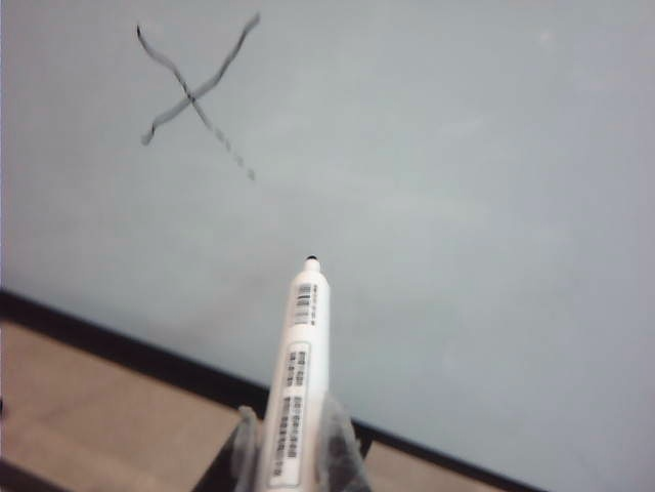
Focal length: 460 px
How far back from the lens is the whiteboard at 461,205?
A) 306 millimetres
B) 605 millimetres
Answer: A) 306 millimetres
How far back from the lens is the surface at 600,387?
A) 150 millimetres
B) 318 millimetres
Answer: B) 318 millimetres
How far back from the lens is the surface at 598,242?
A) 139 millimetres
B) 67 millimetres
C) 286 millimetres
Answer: C) 286 millimetres
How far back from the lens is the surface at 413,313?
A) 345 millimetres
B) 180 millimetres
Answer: A) 345 millimetres
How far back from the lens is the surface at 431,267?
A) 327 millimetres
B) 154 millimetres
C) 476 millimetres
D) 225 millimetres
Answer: A) 327 millimetres
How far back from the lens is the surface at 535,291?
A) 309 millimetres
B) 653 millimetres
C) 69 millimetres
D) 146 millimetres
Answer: A) 309 millimetres
